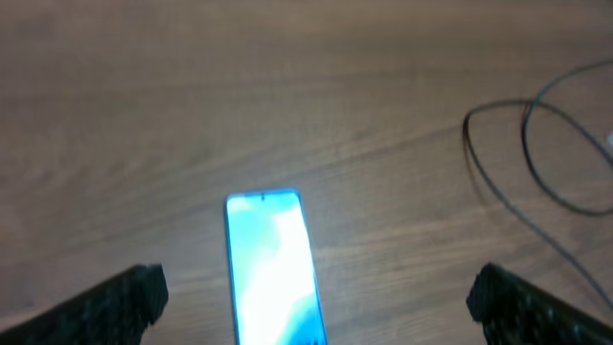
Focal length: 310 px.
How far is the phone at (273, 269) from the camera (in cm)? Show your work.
Real span ≈ 7.5 cm
Edge pixels: (231, 274), (314, 266)
Span in the image = √((314 − 231)² + (274 − 266)²) = 83 px
Depth = focal length × real span ÷ span in the image = 310 × 7.5 ÷ 83 = 28.0 cm
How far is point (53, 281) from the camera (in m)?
0.248
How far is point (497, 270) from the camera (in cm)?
8.7
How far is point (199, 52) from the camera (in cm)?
37.9
